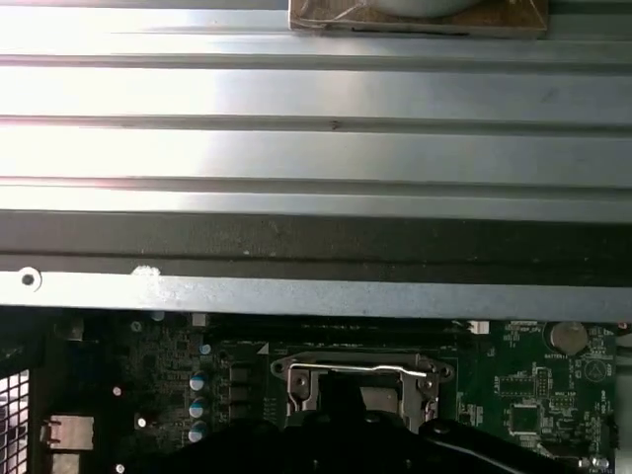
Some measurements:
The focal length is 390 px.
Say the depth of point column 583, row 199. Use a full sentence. Point column 583, row 199 is at a depth of 240 millimetres.
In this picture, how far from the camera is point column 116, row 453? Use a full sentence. From where the picture was taken, point column 116, row 453 is about 217 millimetres away.
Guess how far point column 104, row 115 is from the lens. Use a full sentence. Seen from the camera, point column 104, row 115 lies at a depth of 248 millimetres.
